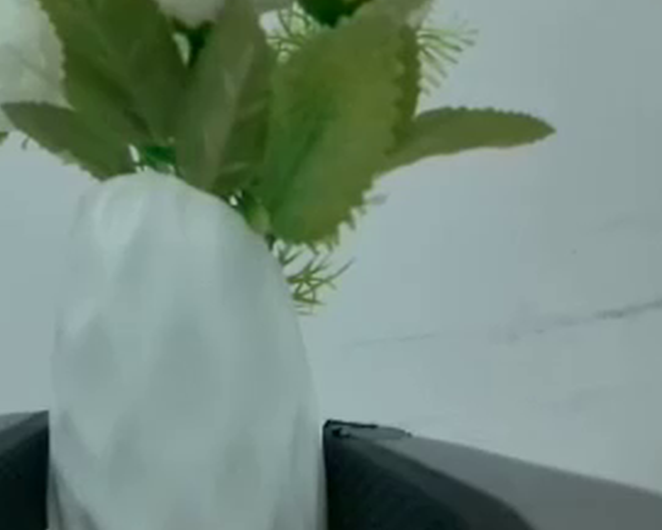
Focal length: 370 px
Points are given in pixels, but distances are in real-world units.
line length the spot at column 133, row 313 to the spot at column 465, row 399: 0.526m.
camera-to-spot at column 521, row 189 distance: 0.539m.
less depth (the spot at column 96, row 328 vs the spot at column 426, row 206): The spot at column 96, row 328.
sensor-to-spot at column 326, row 365 distance: 0.528m.
